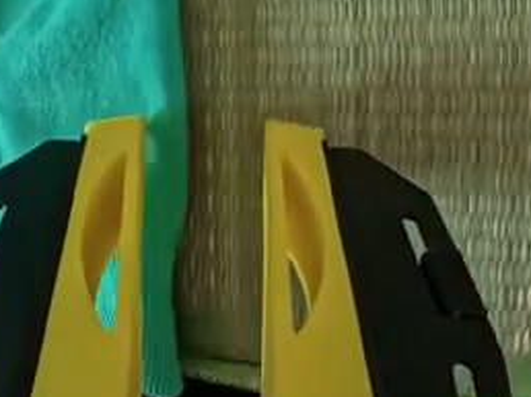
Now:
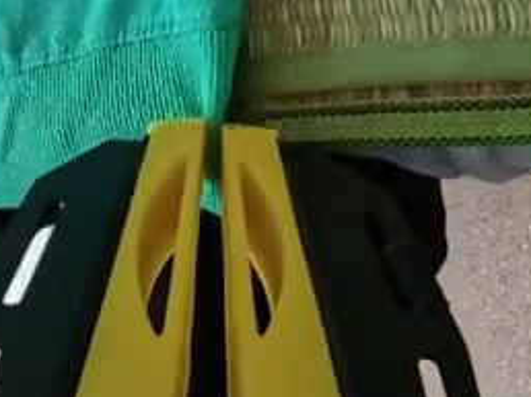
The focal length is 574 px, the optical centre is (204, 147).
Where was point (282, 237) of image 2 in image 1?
moved
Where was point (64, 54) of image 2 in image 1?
hidden
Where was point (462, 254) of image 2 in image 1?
hidden
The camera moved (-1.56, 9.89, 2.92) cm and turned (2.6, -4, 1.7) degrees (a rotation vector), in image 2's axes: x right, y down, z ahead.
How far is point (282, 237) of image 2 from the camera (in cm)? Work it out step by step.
Same point in image 1: it moved, so can't triangulate
Estimated depth ≈ 9.0 cm
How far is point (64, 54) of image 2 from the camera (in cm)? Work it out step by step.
Same point in image 1: hidden, so can't triangulate
Estimated depth ≈ 21.3 cm
